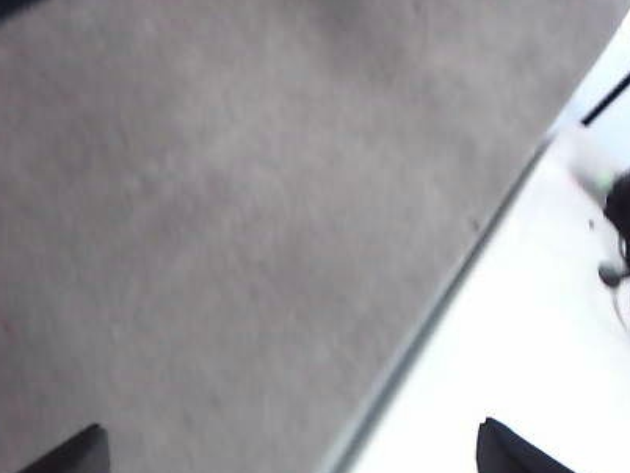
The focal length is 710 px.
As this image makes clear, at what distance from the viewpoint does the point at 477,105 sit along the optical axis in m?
0.497

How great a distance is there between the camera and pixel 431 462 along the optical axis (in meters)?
0.364

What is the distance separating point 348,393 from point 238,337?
64 millimetres

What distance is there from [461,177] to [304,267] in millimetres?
142

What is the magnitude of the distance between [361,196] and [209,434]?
0.167 meters

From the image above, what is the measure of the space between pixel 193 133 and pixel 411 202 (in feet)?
0.454

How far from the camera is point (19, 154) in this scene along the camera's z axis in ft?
1.051

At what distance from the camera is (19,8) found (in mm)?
347

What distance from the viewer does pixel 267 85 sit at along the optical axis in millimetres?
410

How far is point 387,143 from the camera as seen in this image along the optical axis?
0.440 metres

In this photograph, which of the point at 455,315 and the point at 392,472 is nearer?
the point at 392,472

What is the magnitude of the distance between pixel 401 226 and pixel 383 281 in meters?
0.041

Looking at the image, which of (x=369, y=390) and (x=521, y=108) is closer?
(x=369, y=390)

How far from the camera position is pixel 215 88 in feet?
1.282

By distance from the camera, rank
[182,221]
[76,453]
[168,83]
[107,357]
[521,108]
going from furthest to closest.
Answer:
1. [521,108]
2. [168,83]
3. [182,221]
4. [107,357]
5. [76,453]

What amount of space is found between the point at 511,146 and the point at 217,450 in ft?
0.990

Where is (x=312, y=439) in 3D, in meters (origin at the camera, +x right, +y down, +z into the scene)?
(-0.001, 0.097, 0.336)

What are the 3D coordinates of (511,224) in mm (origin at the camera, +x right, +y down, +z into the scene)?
(127, -7, 466)

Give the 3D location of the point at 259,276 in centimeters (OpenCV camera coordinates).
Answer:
(-2.8, 2.0, 35.8)

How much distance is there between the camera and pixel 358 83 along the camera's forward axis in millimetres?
448

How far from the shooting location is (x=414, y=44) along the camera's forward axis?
489 millimetres

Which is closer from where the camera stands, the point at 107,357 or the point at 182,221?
the point at 107,357

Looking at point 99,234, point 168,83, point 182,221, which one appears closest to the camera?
point 99,234
